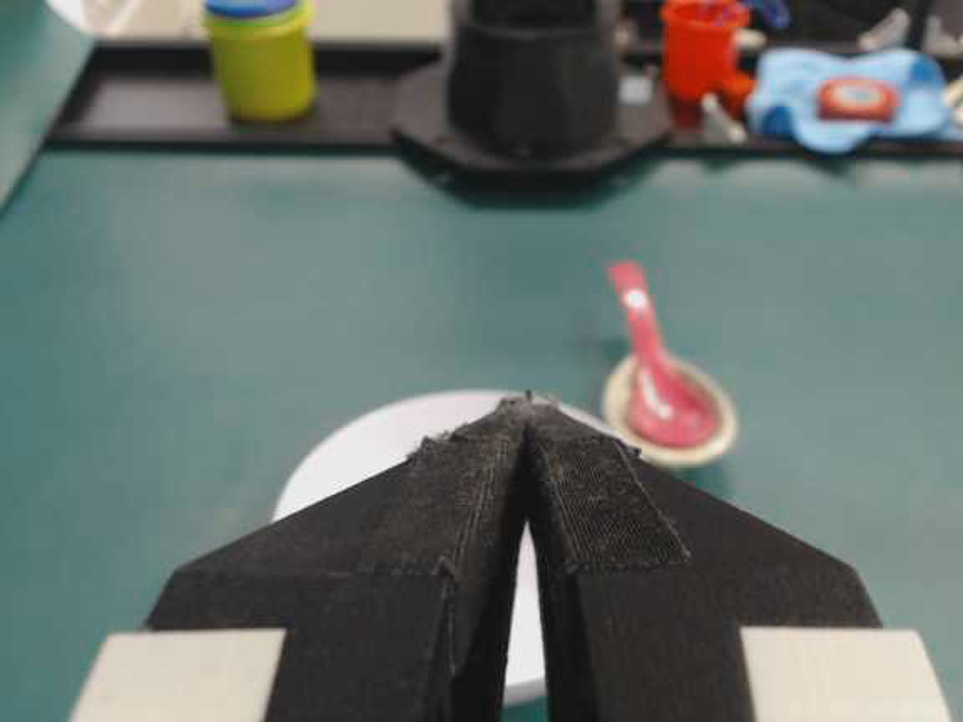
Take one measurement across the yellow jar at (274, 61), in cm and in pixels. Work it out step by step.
Real size ≈ 8.1 cm
Edge pixels: (213, 61), (313, 61)
Size in pixels = 313 - 213 = 100 px
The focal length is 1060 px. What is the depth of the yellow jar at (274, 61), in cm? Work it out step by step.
Depth = focal length * real size / size in pixels = 1060 * 8.1 / 100 = 85.9 cm
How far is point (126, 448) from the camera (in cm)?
56.8
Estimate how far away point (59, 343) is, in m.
0.645
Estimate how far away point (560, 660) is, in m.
0.077
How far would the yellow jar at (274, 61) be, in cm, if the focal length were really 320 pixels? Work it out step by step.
Depth = focal length * real size / size in pixels = 320 * 8.1 / 100 = 25.9 cm
